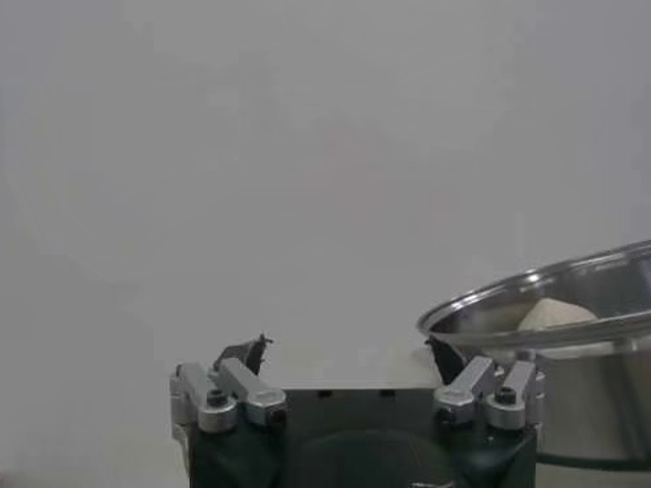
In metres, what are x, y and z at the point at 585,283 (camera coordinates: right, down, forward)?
(0.259, 0.039, 0.432)

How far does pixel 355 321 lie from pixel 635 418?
1.389ft

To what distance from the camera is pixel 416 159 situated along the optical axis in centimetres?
63.5

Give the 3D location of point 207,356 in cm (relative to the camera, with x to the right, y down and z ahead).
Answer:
(-16.1, 15.3, 59.5)

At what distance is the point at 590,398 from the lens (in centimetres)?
21.5

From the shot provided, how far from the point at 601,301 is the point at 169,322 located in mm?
516

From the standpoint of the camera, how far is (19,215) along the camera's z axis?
0.580m

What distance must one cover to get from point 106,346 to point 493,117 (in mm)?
641

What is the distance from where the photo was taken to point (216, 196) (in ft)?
1.988

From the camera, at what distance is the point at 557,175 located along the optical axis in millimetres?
654

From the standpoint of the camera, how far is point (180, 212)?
60.0cm

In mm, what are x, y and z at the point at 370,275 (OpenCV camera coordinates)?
(64, 44, 620)

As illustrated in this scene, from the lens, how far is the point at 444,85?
2.121ft

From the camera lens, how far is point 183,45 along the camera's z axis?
60.9cm

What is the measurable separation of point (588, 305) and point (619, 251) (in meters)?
0.061

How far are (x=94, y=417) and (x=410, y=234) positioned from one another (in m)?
0.499

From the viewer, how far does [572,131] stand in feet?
2.170

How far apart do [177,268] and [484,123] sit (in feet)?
1.613
